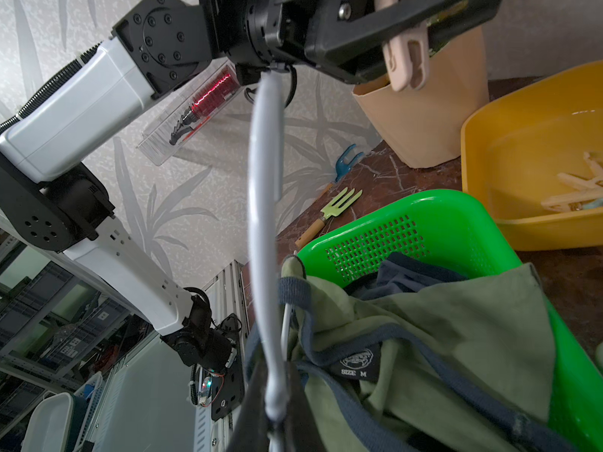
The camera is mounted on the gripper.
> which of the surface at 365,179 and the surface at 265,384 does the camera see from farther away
The surface at 365,179
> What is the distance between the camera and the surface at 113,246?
12.8 inches
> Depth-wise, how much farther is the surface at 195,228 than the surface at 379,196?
5.9 inches
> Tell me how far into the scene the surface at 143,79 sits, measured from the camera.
8.3 inches
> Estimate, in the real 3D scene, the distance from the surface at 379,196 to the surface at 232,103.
16.1 inches
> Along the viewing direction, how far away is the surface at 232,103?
24.2 inches
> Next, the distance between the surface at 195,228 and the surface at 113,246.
15.1 inches
